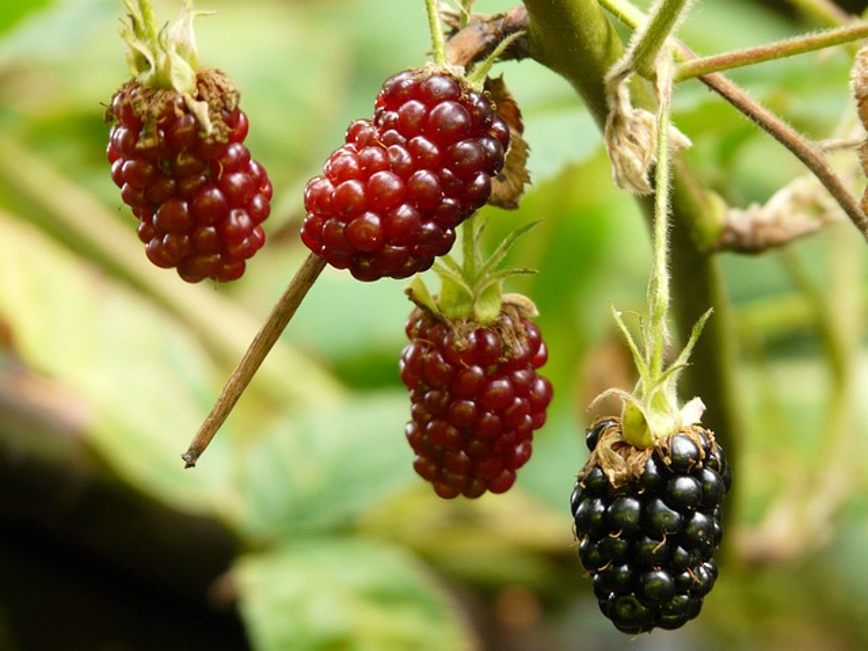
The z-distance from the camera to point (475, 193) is 18.2 cm.
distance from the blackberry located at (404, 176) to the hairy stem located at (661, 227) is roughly 2.9 cm
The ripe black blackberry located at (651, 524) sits 18.4 cm from the camera.
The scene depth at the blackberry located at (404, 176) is 18.0 cm.
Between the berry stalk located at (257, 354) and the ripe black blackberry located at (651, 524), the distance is 4.6 cm.
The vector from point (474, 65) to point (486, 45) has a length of 0.3 cm.
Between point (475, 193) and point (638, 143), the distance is 2.6 cm.
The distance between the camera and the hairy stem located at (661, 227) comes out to 18.6 cm.
